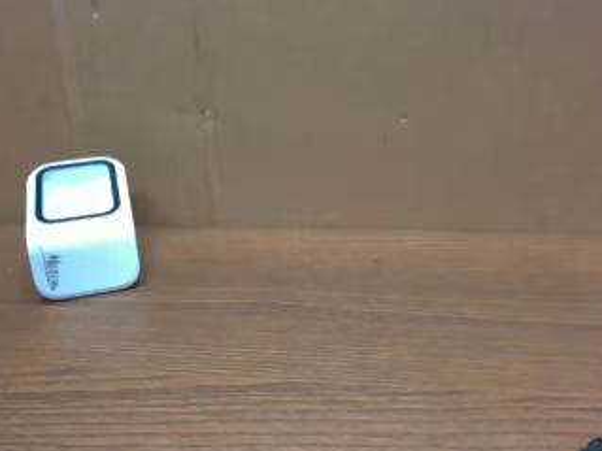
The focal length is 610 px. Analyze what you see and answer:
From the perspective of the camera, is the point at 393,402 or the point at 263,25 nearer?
the point at 393,402

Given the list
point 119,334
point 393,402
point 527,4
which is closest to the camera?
point 393,402

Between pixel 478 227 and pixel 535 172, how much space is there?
0.247ft

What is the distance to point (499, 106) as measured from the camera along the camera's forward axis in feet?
1.88

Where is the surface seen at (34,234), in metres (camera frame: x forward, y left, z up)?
(0.506, 0.224, -0.008)

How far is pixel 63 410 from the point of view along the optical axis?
390mm

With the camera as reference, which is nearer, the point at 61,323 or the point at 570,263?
the point at 61,323

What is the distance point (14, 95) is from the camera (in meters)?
0.64

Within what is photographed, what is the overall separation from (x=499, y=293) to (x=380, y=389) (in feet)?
0.54

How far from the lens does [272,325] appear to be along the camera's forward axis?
1.566ft

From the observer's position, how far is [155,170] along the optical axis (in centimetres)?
64.9

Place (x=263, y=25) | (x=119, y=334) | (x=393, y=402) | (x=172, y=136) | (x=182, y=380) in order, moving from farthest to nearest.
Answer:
(x=172, y=136), (x=263, y=25), (x=119, y=334), (x=182, y=380), (x=393, y=402)

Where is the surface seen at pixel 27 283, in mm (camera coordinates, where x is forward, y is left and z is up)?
(551, 251, -54)

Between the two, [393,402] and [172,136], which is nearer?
[393,402]

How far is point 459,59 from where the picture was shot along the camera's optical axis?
1.847ft

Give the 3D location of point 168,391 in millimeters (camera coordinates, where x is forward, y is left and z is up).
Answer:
(404, 88, -111)

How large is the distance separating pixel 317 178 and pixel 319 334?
0.689 ft

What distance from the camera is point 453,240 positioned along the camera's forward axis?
60.7 cm

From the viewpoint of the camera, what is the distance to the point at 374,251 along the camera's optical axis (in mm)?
590

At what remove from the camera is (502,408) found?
38.0cm

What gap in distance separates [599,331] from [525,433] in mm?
138

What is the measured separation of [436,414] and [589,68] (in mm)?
353

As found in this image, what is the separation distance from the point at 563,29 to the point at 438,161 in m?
0.16
